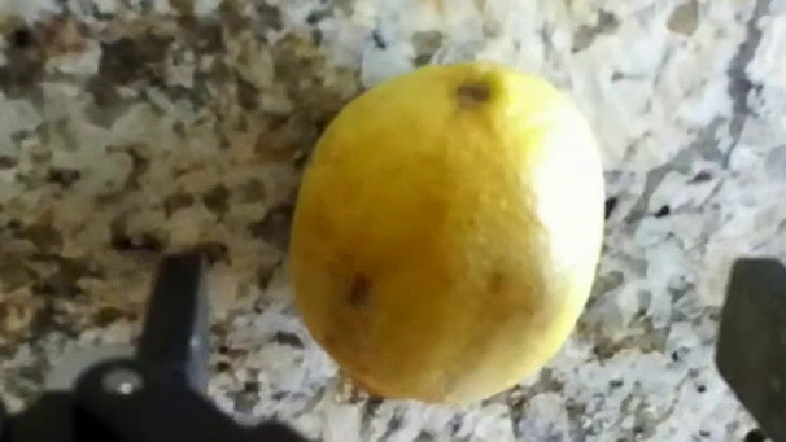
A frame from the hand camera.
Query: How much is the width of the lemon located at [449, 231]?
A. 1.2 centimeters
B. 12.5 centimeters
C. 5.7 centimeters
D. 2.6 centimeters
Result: C
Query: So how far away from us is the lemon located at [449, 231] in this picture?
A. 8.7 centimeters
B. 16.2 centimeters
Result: B
